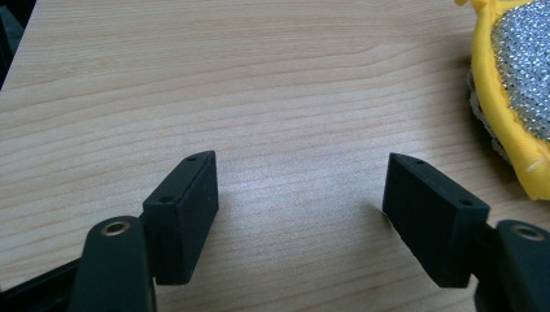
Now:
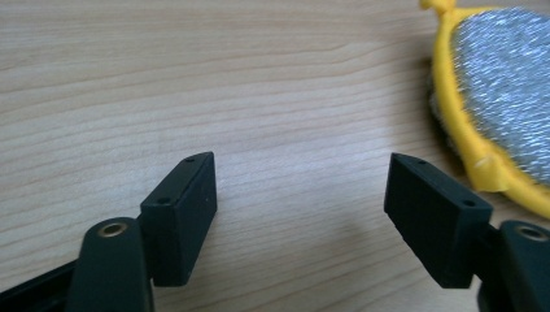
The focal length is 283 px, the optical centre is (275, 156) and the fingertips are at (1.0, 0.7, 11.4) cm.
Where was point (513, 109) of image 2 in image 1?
out of view
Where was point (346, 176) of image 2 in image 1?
[374, 181]
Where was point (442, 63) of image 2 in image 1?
[484, 57]
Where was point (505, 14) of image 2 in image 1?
out of view
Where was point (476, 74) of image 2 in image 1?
[525, 68]
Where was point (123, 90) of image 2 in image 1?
[152, 96]
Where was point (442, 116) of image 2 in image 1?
[485, 115]
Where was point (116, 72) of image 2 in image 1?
[146, 80]
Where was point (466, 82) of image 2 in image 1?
[513, 76]
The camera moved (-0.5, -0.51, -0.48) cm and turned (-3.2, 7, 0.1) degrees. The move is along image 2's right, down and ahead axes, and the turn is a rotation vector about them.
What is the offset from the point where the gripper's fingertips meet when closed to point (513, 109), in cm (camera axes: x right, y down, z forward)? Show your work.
Match in image 1: out of view, so can't triangulate
Depth ~ 12.0 cm
Right of the camera = (x - centre x) * depth / focal length = (513 - 275) * 12.0 / 283 = 10.1 cm
Down from the camera = (y - centre y) * depth / focal length = (109 - 156) * 12.0 / 283 = -2.0 cm
From the fingertips = (right, down, depth) - fingertips = (10.1, -2.0, 12.0) - (1.0, 0.7, 11.4) = (9.1, -2.7, 0.6) cm
Would closing now pinch that exact spot? no
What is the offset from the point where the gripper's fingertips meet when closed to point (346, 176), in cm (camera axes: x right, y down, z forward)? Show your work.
Match in image 1: (374, 181)
Lens distortion: small
Corrected for the turn = (374, 181) rotated by (3.2, -7, -0.1) degrees = (336, 164)
Shift in y = 164 - 176 = -12 px
Pixels from centre = 164 - 156 = 8 px
Depth = (focal length * move down - pixels from centre * move ahead) / shift = (283 * (-0.51) - 8 * (-0.48)) / (-12) = (-144.33 - (-3.84)) / (-12) = -140.49 / (-12) = 11.7 cm
Right of the camera = (x - centre x) * depth / focal length = (346 - 275) * 11.7 / 283 = 2.9 cm
Down from the camera = (y - centre y) * depth / focal length = (176 - 156) * 11.7 / 283 = 0.8 cm
From the fingertips = (right, down, depth) - fingertips = (2.9, 0.8, 11.7) - (1.0, 0.7, 11.4) = (1.9, 0.1, 0.3) cm
Would closing now pinch that exact spot? maybe
